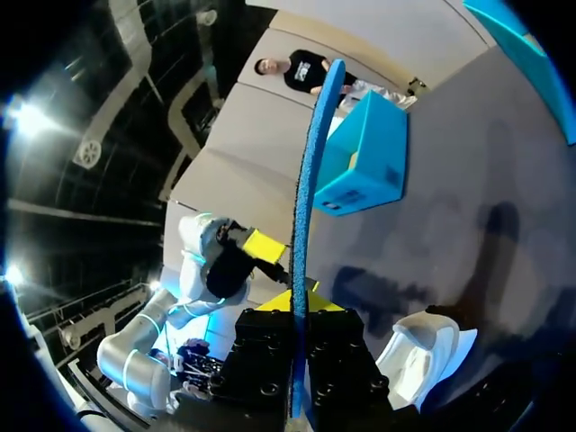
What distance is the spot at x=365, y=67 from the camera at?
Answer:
1.509 m
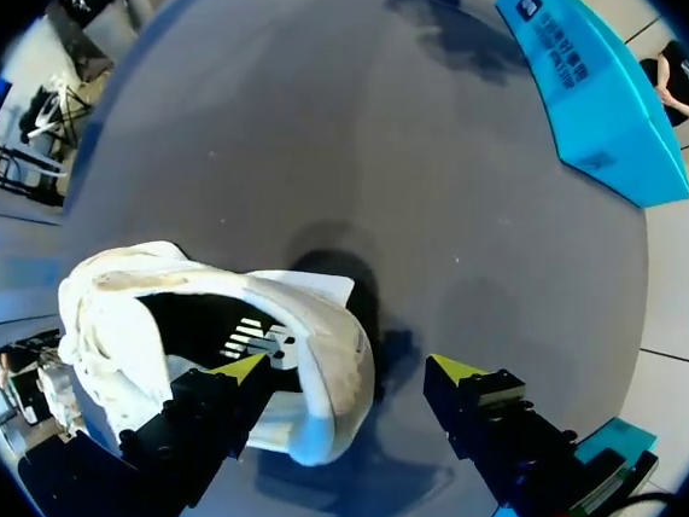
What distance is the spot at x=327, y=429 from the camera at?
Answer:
0.066 m
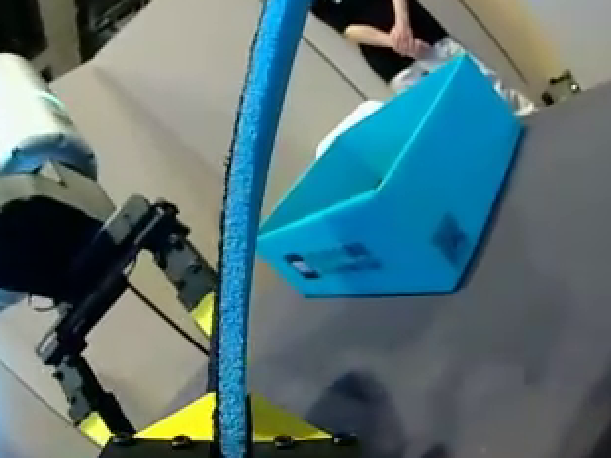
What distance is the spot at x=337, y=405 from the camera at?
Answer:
0.421 m
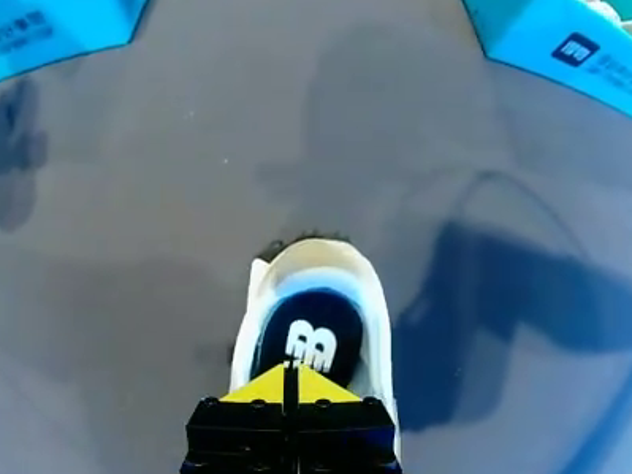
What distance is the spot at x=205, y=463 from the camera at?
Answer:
0.062 m
